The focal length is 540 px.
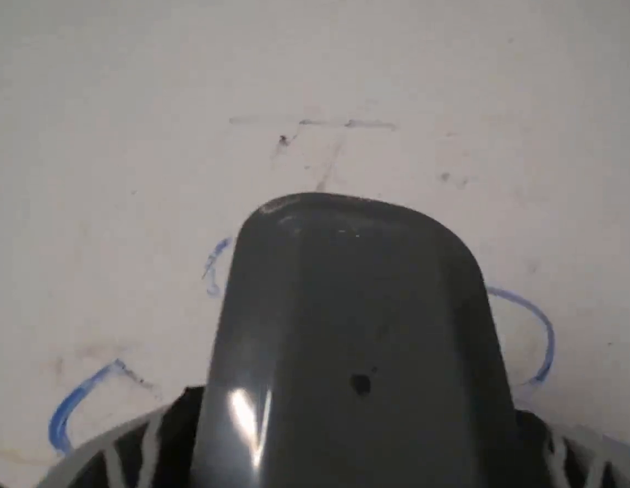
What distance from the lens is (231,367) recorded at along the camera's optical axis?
9.2 centimetres

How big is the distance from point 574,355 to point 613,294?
3.7 cm

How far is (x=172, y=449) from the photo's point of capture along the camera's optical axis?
3.51 inches

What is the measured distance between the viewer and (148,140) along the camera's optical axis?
0.726 ft

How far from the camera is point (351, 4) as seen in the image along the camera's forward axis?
0.974 feet

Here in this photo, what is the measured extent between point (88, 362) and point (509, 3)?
1.023ft

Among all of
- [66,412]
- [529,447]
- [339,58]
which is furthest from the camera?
[339,58]

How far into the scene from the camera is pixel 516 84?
27.4 cm

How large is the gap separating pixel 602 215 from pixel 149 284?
0.192 meters

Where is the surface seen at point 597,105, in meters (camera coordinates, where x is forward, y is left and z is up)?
(0.274, -0.152, 0.076)

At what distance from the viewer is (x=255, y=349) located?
0.304 ft

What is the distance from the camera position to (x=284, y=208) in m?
0.117

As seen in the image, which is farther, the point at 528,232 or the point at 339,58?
the point at 339,58

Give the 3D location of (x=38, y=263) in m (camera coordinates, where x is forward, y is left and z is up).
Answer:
(0.183, 0.095, -0.006)

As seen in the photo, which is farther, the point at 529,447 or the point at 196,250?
the point at 196,250

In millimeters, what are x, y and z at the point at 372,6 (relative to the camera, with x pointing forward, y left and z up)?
(300, -32, 135)

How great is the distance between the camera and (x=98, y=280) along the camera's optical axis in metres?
0.182

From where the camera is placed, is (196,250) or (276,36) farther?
(276,36)

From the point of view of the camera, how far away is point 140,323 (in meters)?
0.175

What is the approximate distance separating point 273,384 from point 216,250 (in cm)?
11.3

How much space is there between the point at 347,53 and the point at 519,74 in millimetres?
95

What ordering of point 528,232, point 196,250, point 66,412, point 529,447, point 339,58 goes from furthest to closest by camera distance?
point 339,58, point 528,232, point 196,250, point 66,412, point 529,447

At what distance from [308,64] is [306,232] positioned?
0.174 m
